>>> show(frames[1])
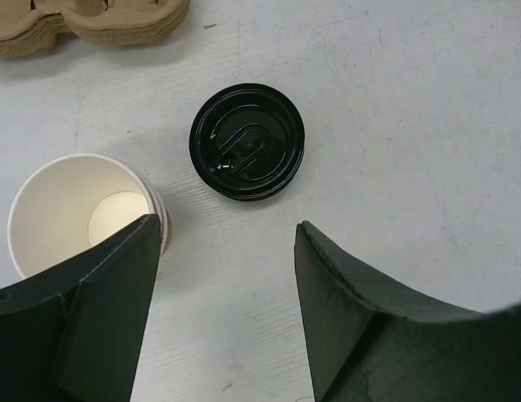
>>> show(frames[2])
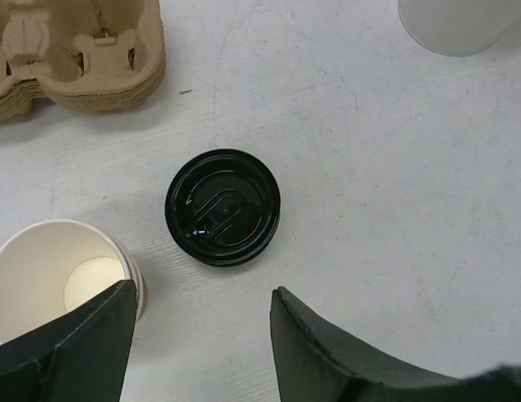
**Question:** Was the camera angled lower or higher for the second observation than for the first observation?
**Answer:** higher

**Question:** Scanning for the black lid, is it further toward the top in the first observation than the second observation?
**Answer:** yes

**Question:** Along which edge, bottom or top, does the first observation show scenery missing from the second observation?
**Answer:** bottom

